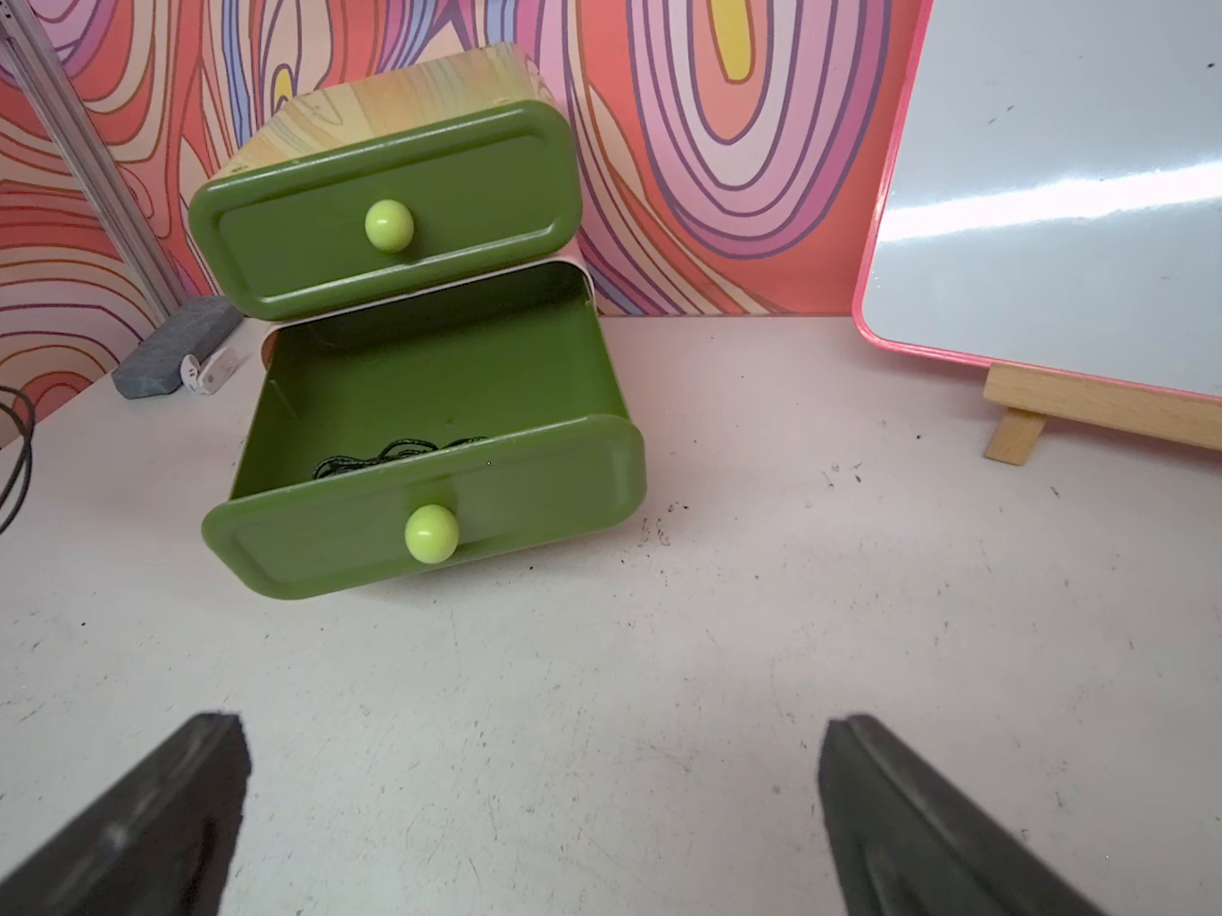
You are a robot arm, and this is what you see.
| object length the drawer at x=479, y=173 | 20.4 cm |
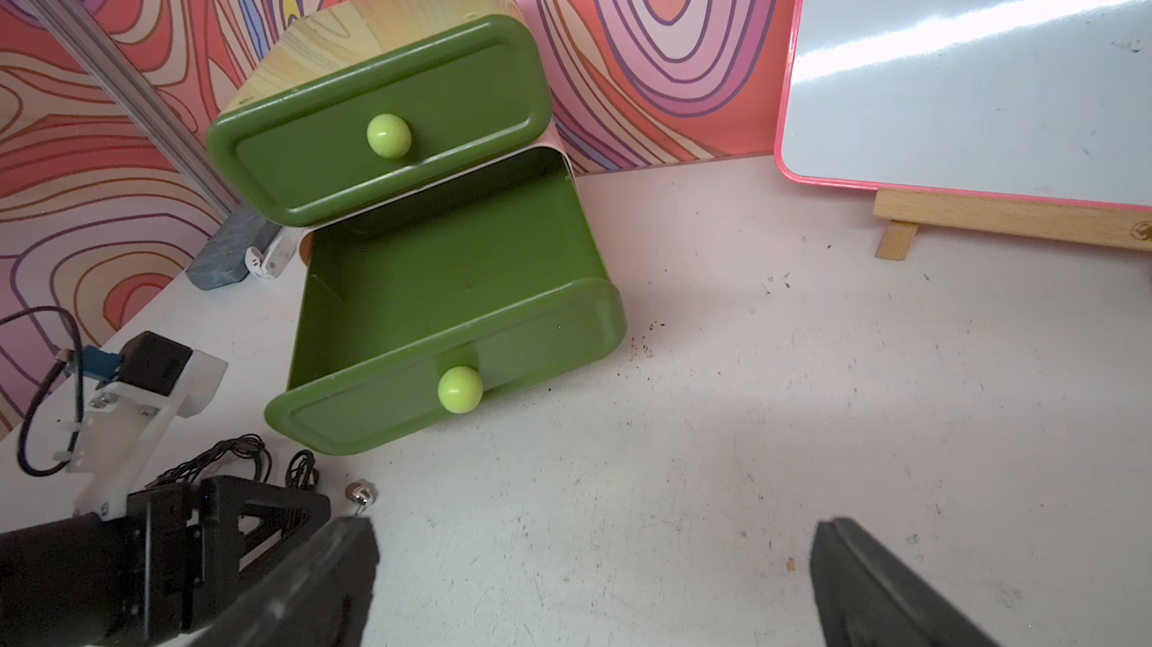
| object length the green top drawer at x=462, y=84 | 20.1 cm |
